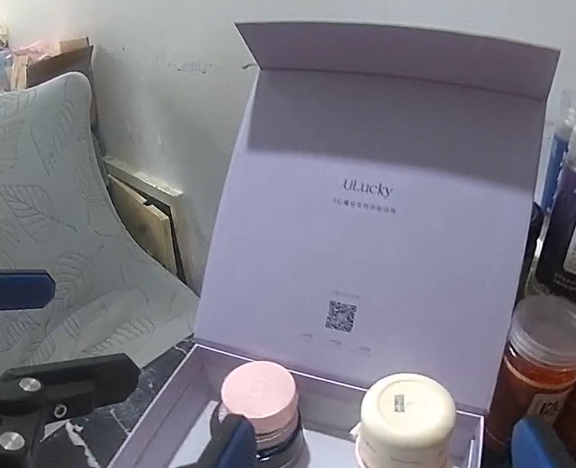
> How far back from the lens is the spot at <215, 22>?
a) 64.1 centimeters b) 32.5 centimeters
a
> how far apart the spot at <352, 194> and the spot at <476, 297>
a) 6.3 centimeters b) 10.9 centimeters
b
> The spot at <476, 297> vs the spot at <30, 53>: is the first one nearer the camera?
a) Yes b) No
a
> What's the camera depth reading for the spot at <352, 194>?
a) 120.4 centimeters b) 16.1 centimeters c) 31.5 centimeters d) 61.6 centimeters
c
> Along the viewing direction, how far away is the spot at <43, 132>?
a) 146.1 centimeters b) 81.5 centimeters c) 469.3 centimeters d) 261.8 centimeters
b
